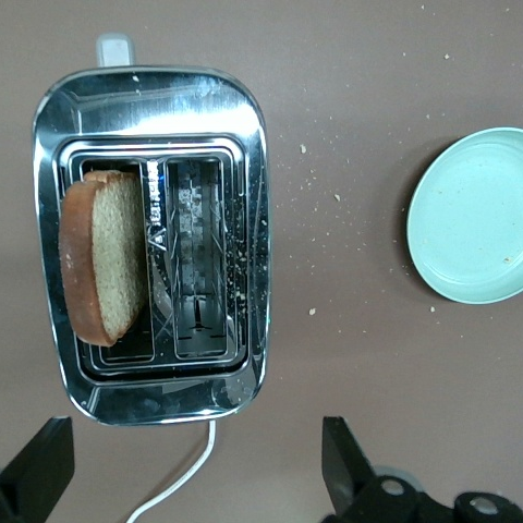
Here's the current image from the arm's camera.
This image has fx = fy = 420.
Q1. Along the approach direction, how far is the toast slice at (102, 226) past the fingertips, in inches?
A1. 3.5

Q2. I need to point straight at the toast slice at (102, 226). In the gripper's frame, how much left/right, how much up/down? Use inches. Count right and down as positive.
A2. (-2.4, -3.1)

